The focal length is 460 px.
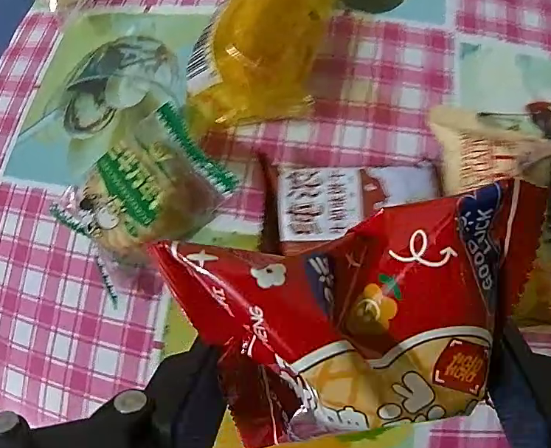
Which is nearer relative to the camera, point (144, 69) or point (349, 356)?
point (349, 356)

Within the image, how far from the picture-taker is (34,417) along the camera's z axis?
18.6cm

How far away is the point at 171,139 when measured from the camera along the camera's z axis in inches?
7.94

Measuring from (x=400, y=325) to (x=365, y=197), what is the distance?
97mm

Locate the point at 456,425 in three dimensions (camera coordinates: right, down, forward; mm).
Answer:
(72, 86, 166)

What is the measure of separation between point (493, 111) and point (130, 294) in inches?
7.80

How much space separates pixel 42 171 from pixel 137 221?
0.278ft

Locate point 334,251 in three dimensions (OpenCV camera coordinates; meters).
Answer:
(0.012, 0.006, 0.090)

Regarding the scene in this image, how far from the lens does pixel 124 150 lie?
19.6 cm

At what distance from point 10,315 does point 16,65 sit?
15.9 cm

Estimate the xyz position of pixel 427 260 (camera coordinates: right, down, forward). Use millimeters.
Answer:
(28, 7, 82)

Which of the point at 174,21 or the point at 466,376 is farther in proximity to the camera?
the point at 174,21

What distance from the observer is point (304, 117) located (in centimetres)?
21.6

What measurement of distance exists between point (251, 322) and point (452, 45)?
0.199 metres

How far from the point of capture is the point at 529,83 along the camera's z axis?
20.7 centimetres

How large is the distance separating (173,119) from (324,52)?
0.085 m

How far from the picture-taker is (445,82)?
8.36 inches

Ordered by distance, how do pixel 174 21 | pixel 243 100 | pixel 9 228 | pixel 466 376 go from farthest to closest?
pixel 174 21 → pixel 9 228 → pixel 243 100 → pixel 466 376

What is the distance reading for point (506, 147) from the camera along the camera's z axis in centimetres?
15.9

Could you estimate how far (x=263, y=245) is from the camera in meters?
0.172

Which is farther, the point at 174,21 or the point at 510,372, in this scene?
the point at 174,21

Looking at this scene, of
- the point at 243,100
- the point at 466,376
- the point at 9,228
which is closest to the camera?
the point at 466,376

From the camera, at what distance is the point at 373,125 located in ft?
0.690
